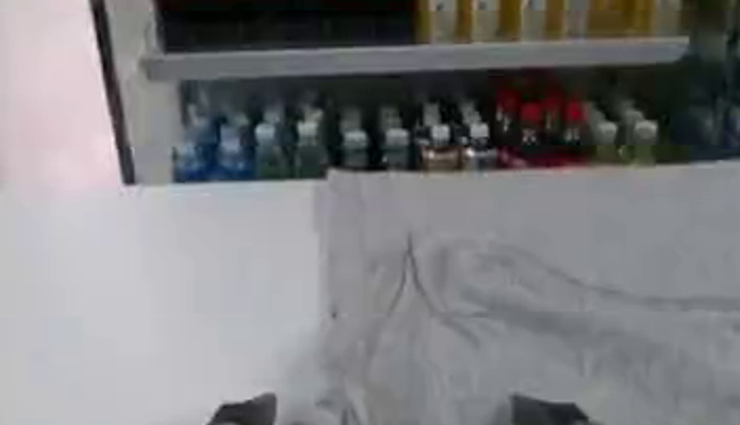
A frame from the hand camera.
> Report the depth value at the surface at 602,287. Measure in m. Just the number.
0.311
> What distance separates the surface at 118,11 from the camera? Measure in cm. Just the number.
105.7
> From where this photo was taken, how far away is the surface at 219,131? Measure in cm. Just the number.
128.1
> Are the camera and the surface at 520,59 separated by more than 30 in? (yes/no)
Yes
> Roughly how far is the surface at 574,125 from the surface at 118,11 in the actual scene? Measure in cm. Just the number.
76.4
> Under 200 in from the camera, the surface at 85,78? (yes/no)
Yes
